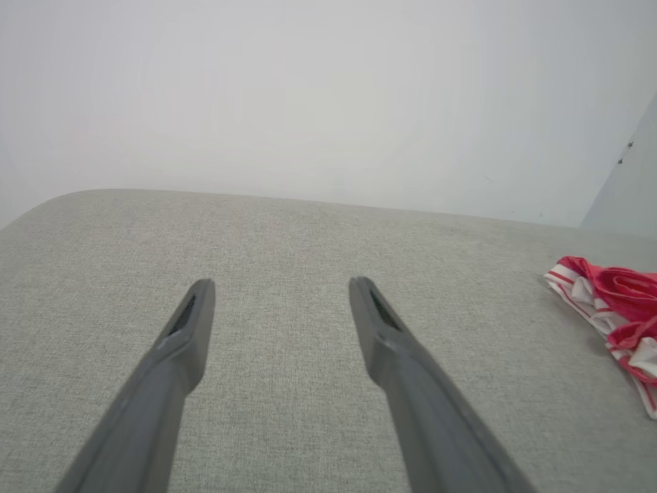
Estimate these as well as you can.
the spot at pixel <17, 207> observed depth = 62.0 centimeters
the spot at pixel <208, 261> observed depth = 32.9 centimeters
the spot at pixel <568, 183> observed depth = 77.4 centimeters
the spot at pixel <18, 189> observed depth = 60.2 centimeters
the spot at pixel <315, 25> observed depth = 54.0 centimeters
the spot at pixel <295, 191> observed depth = 69.1 centimeters
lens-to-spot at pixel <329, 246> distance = 38.5 centimeters
